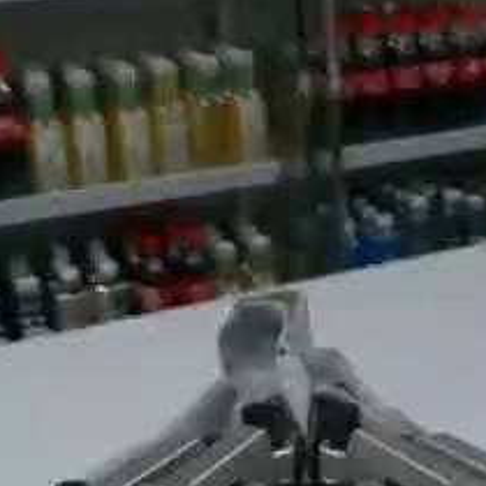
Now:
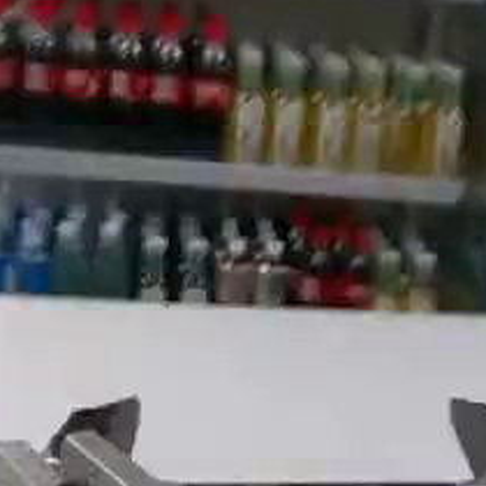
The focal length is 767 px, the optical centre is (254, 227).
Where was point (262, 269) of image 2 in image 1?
[100, 291]
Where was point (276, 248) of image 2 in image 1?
[110, 267]
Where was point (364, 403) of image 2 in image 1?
[135, 412]
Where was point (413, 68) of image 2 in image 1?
[203, 59]
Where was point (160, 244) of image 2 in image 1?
out of view
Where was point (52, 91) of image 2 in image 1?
out of view
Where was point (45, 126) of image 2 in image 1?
out of view
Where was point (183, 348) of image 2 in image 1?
out of view
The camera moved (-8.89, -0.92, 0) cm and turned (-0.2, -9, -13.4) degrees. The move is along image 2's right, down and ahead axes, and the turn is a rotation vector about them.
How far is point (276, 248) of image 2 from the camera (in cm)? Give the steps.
Same point in image 1: (110, 267)
Lens distortion: small
Without the rotation = (110, 267) rotated by (0.2, 9, 13.4) degrees = (226, 244)
Shift in x = 226 - 276 = -50 px
Pixels from centre = 226 - 254 = -28 px
Depth = (focal length * move right - pixels from centre * move ahead) / shift = (767 * (-8.89) - (-28) * 0) / (-50) = (-6818.63 - 0) / (-50) = -6818.63 / (-50) = 136.4 cm
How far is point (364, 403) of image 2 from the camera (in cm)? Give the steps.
Same point in image 1: (135, 412)
Lens distortion: small
Without the rotation = (135, 412) rotated by (0.2, 9, 13.4) degrees = (217, 388)
Shift in x = 217 - 364 = -147 px
Pixels from centre = 217 - 254 = -37 px
Depth = (focal length * move right - pixels from centre * move ahead) / shift = (767 * (-8.89) - (-37) * 0) / (-147) = (-6818.63 - 0) / (-147) = -6818.63 / (-147) = 46.4 cm
